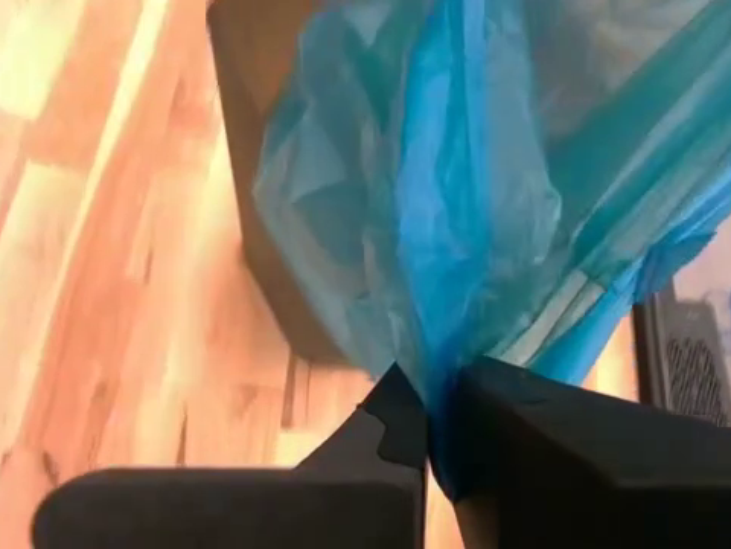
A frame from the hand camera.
Prompt: Which one is closer up, the point at x=217, y=488 or the point at x=98, y=444?
Response: The point at x=217, y=488

Prompt: How much is the distance from the point at x=98, y=444 to the point at x=181, y=327?
Response: Approximately 9.9 cm

Prompt: Determine whether the point at x=442, y=363 or the point at x=78, y=261 is closer to the camera.
Response: The point at x=442, y=363

Prompt: how far away is the point at x=32, y=421 from the camera in this shot
Response: Approximately 34.3 cm

Prompt: Let me know the depth of the point at x=181, y=327.
Response: Approximately 39.1 cm

Prompt: Please tell me the depth of the point at x=43, y=343 as seen from the camera.
Response: Approximately 36.0 cm

Prompt: What is the distance between the point at x=78, y=261 and the point at x=442, y=363, measured point to point?
Response: Approximately 37.7 cm

